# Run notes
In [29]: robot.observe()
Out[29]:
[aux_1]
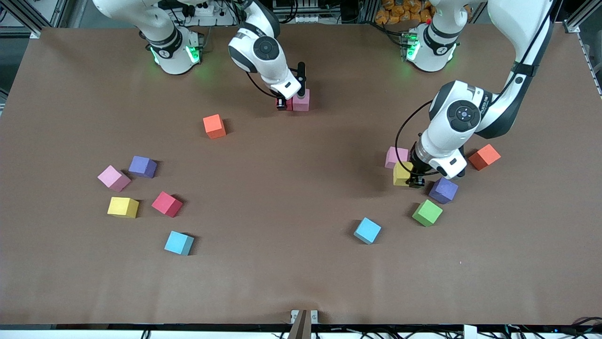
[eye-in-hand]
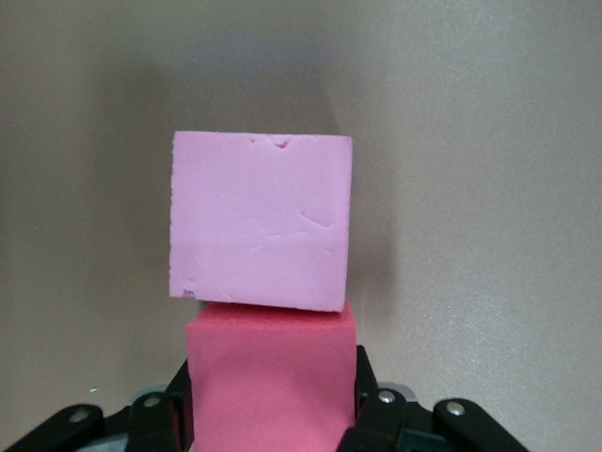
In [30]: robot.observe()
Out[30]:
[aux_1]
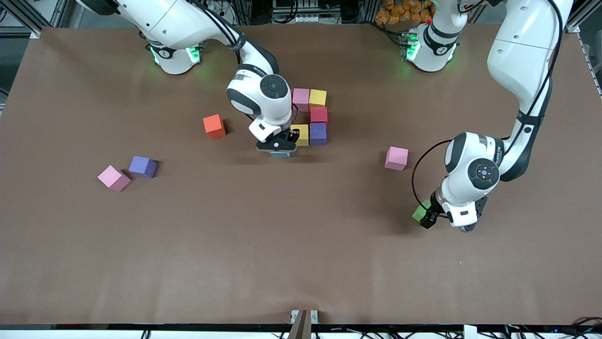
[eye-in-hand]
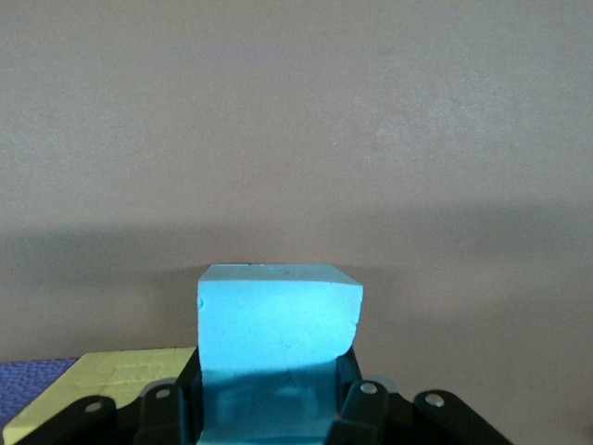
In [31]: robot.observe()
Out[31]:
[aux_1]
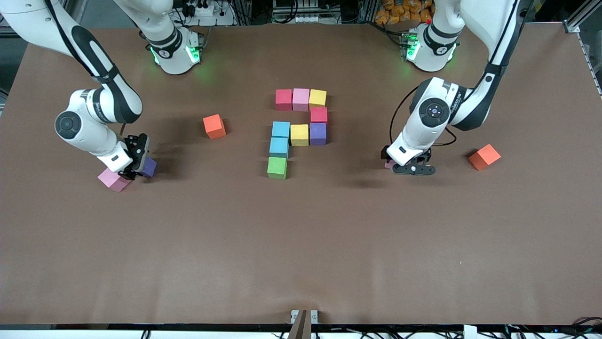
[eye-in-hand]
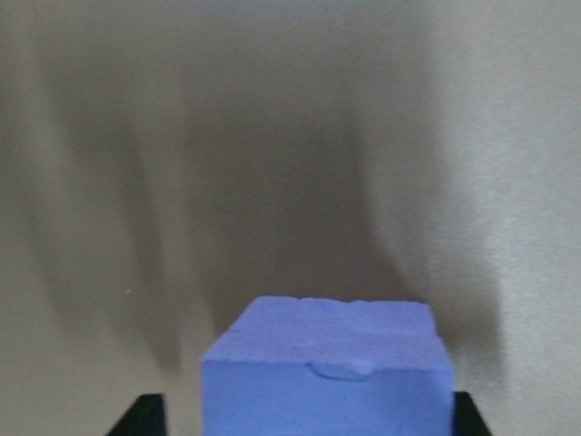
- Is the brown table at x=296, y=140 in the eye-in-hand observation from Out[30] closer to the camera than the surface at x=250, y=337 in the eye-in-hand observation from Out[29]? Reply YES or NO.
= NO
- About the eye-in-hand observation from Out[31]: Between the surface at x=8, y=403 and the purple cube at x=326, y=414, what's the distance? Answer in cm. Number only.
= 14
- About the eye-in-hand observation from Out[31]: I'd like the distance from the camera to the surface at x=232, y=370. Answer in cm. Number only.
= 11
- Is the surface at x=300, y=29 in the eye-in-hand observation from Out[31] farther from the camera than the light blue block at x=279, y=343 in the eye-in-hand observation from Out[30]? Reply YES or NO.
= YES
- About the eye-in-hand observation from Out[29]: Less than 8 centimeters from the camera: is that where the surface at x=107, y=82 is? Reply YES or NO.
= NO
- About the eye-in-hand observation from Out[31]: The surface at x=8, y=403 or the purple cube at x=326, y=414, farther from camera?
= surface at x=8, y=403
